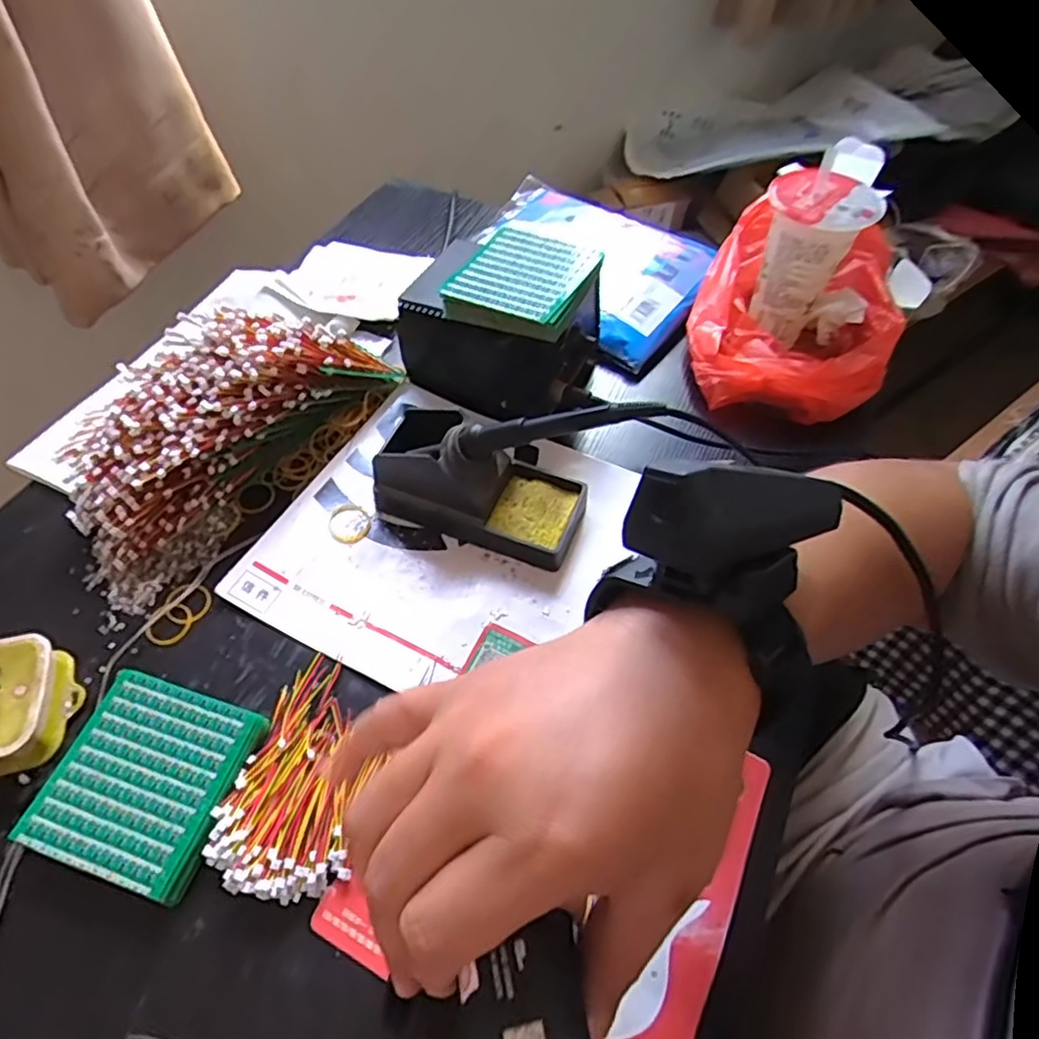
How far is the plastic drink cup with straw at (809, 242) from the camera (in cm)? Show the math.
Edge pixels: (857, 139), (820, 342)
True size ≈ 18.0 cm
Size in the image = sqrt((857 - 820)^2 + (342 - 139)^2) = 206 px
Focal length ≈ 640 px
Depth = focal length * true size / size in the image = 640 * 18.0 / 206 = 55.9 cm
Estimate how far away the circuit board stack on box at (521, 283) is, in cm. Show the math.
Edge pixels: (445, 281), (574, 319)
True size ≈ 10.6 cm
Size in the image = sqrt((574 - 445)^2 + (319 - 281)^2) = 134 px
Depth = focal length * true size / size in the image = 640 * 10.6 / 134 = 50.6 cm
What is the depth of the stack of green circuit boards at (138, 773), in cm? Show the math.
Edge pixels: (186, 688), (91, 875)
True size ≈ 12.2 cm
Size in the image = sqrt((186 - 91)^2 + (875 - 688)^2) = 210 px
Depth = focal length * true size / size in the image = 640 * 12.2 / 210 = 37.2 cm
